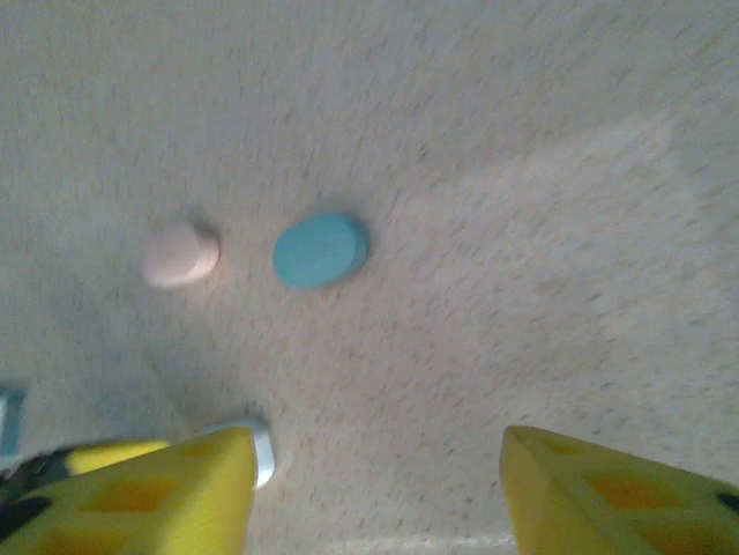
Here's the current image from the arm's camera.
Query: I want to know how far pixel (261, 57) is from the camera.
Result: Roughly 31.9 centimeters
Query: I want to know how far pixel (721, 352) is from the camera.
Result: Roughly 21.3 centimeters
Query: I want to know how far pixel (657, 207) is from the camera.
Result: Roughly 22.4 centimeters
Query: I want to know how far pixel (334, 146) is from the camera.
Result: Roughly 29.5 centimeters
